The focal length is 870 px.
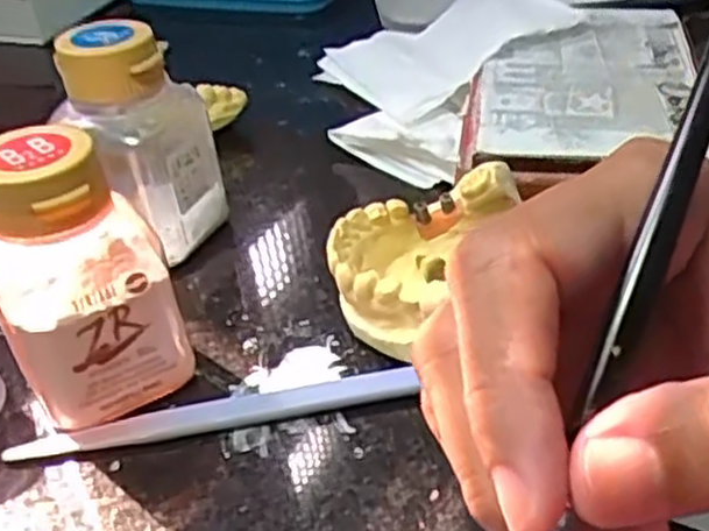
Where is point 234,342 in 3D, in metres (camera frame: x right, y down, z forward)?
(-0.036, 0.023, 0.262)

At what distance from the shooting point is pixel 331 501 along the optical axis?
0.208 meters

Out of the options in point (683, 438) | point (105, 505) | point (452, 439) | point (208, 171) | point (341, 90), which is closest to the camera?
point (683, 438)

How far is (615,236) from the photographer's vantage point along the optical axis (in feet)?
0.483

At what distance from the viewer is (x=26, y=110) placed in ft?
1.688

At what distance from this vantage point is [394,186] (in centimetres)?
33.9

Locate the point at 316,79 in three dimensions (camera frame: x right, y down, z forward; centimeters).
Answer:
(-1.7, -8.4, 40.9)

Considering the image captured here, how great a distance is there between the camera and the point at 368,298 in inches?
9.48

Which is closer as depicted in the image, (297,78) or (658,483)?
(658,483)

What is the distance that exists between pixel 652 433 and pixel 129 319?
14.2 centimetres

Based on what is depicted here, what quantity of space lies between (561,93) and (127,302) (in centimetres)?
19.0

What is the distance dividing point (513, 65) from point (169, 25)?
24.3 cm

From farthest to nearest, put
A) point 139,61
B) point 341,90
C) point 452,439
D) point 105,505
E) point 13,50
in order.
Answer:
point 13,50
point 341,90
point 139,61
point 105,505
point 452,439

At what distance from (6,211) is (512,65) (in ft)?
0.717

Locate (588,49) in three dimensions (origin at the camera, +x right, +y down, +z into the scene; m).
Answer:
(0.099, -0.091, 0.368)

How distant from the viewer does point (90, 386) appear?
8.94 inches

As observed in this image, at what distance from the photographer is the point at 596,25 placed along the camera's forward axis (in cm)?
38.5

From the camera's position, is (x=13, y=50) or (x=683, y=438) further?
(x=13, y=50)

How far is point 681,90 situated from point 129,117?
0.201m

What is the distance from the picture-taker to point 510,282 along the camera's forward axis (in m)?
0.136

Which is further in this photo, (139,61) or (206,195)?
(206,195)

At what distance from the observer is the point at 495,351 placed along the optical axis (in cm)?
13.4
